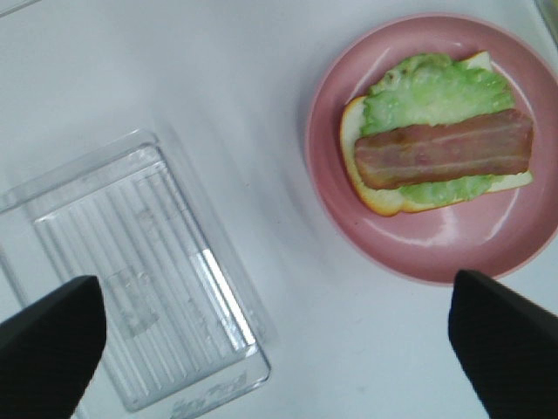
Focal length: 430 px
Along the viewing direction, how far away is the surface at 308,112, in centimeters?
Its depth is about 32.2 centimeters.
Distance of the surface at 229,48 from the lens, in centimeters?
It's roughly 35.2 centimeters from the lens.
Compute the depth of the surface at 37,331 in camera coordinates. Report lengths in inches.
3.5 inches or so.
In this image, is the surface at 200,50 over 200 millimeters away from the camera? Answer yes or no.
Yes
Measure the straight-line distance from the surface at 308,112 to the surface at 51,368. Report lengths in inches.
10.1 inches
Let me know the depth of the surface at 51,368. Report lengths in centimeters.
Roughly 9.4 centimeters.
